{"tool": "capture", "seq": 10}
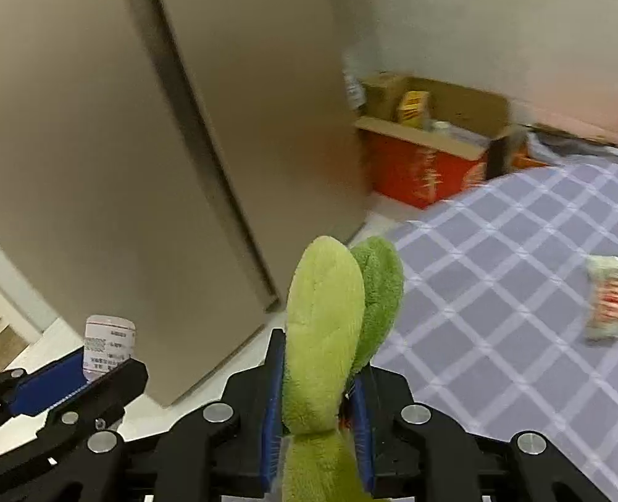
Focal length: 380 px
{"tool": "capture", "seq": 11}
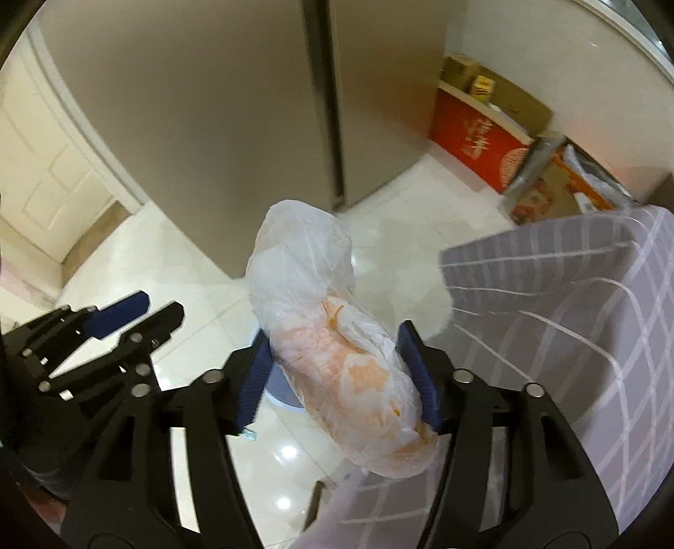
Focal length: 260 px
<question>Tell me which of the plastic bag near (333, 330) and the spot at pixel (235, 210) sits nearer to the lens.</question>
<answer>the plastic bag near (333, 330)</answer>
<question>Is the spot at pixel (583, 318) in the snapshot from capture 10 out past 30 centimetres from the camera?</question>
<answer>nope</answer>
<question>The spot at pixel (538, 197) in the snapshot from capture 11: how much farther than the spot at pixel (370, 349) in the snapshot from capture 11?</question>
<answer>61.6 centimetres</answer>
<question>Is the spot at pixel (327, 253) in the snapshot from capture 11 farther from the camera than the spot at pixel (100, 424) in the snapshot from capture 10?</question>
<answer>nope</answer>
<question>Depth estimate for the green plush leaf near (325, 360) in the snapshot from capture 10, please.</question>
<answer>10.1 centimetres</answer>
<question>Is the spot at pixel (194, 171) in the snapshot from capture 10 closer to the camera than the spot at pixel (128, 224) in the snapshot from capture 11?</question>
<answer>yep</answer>
